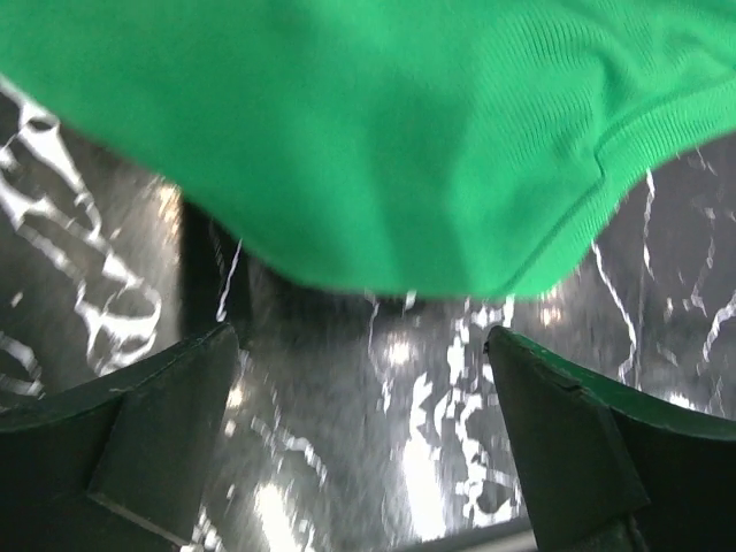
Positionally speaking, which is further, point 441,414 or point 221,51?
point 441,414

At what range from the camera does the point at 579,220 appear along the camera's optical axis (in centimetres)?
15.5

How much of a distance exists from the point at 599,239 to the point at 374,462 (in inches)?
5.18

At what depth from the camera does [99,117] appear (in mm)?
113

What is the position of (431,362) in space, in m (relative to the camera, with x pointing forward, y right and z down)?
(0.182, 0.025, 0.034)

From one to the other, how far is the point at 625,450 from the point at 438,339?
0.103 metres

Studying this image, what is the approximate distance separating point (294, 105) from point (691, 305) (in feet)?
0.628

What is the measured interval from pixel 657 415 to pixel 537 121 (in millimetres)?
90

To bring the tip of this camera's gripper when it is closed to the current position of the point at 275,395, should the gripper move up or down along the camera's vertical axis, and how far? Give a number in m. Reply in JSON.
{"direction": "down", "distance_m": 0.025}

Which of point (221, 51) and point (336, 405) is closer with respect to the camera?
point (221, 51)

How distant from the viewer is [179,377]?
11.2 centimetres

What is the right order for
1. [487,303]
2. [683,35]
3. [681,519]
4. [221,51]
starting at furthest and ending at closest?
[487,303] → [683,35] → [221,51] → [681,519]

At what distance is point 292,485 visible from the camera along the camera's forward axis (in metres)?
0.187

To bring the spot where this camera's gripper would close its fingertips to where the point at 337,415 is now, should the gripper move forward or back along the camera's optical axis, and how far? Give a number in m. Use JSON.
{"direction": "forward", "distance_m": 0.032}

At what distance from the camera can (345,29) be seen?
0.344ft

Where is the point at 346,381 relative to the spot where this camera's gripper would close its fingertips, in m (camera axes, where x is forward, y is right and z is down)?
(0.028, -0.007, 0.021)

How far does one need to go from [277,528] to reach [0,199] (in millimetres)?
161

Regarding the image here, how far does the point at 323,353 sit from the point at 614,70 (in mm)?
134

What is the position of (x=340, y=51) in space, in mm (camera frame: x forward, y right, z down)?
(108, -7, -55)

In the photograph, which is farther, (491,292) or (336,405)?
(336,405)

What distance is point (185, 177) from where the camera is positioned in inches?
4.73

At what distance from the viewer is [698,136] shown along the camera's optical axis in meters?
0.167

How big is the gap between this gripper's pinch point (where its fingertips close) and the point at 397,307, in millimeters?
28

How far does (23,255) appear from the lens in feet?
0.474

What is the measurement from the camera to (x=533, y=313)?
7.26 inches

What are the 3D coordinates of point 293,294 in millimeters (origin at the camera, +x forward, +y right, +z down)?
(165, -28, 5)

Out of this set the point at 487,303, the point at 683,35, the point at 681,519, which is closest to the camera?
the point at 681,519
